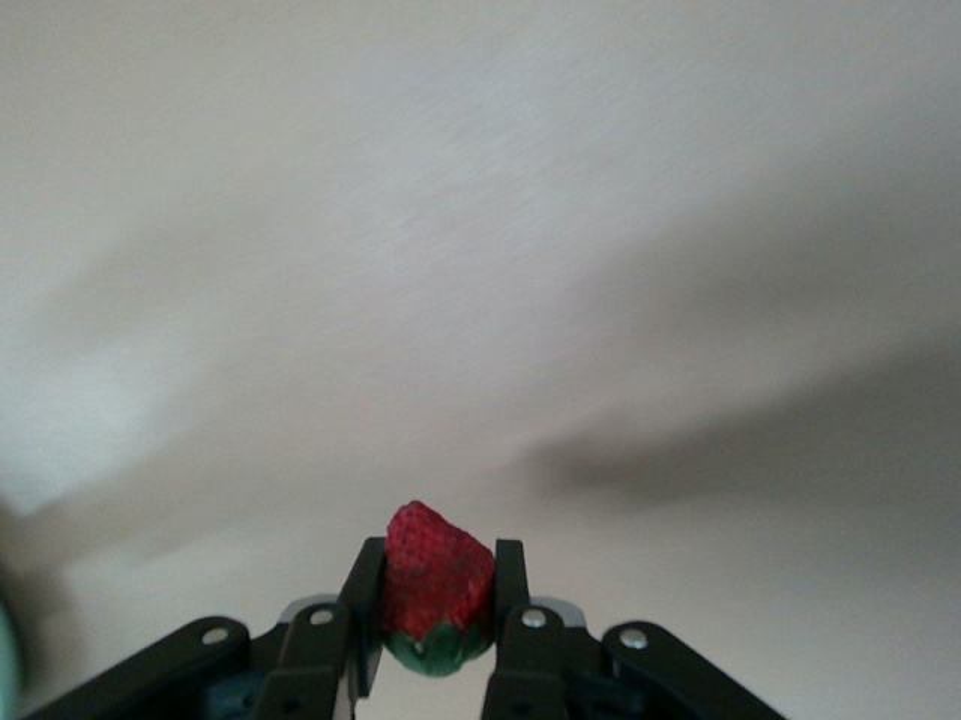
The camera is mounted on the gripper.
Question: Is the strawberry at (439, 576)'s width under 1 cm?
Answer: No

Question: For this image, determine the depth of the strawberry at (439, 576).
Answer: Roughly 13 cm

